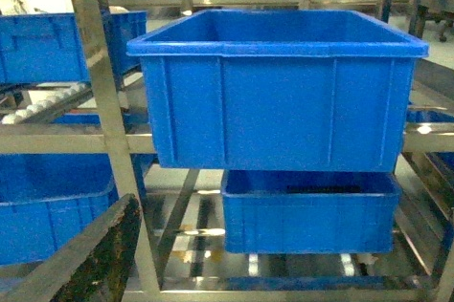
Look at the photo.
(1) my fingertips and the blue crates at pixel (278, 97): how far apart?
Solution: About 0.369 m.
